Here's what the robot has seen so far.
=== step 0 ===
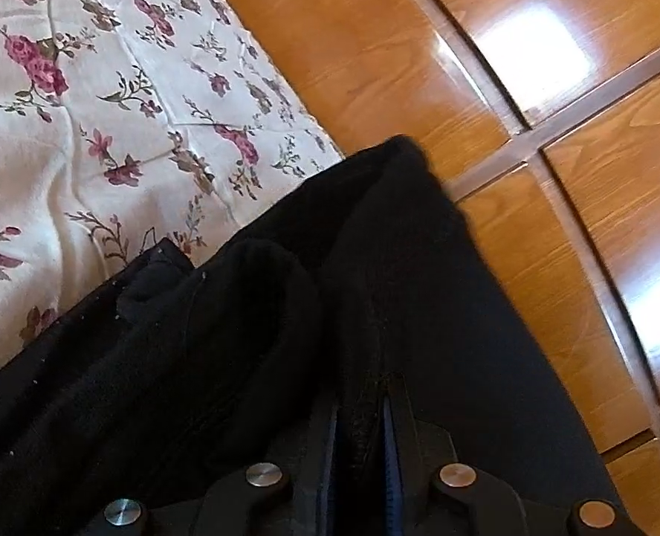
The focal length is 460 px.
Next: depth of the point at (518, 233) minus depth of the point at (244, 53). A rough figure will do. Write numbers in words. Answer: Eleven centimetres
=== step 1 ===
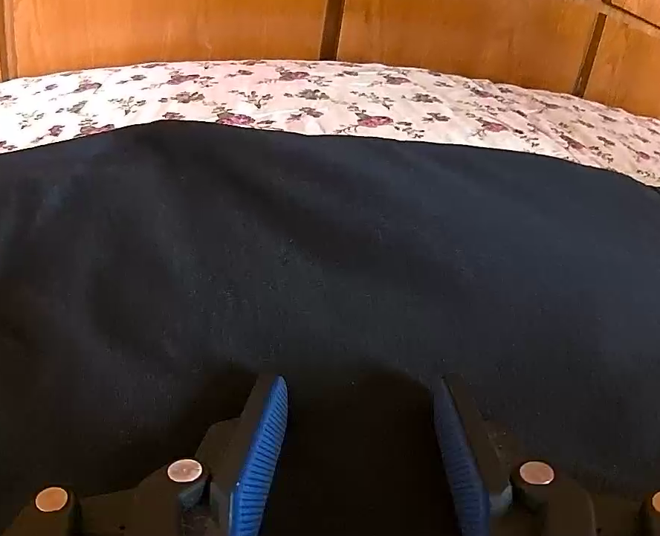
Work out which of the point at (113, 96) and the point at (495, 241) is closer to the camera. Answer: The point at (495, 241)
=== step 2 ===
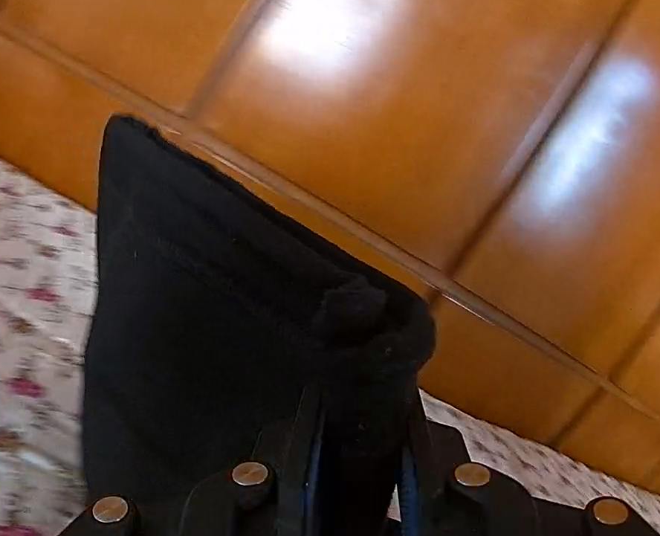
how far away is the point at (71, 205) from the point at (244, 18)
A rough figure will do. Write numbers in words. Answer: Thirty-one centimetres
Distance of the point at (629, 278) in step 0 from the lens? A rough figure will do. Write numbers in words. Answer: Forty-one centimetres
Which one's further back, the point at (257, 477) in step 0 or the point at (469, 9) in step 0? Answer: The point at (469, 9) in step 0
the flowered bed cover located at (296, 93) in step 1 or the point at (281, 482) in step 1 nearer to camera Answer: The point at (281, 482) in step 1
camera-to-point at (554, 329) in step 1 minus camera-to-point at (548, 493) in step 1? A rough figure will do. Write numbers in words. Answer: Eight centimetres
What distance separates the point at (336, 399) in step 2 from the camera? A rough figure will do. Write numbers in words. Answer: Ten centimetres
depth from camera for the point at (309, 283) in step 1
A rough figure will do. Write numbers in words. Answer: Sixteen centimetres
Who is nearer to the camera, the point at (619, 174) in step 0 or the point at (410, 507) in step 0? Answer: The point at (410, 507) in step 0
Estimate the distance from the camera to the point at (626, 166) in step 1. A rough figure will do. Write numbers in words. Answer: Thirty-five centimetres
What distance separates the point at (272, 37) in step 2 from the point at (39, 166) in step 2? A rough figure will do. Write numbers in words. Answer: Thirty-six centimetres
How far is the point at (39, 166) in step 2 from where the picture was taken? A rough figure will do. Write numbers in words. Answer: Fifty-four centimetres
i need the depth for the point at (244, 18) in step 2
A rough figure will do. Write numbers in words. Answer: Forty-nine centimetres
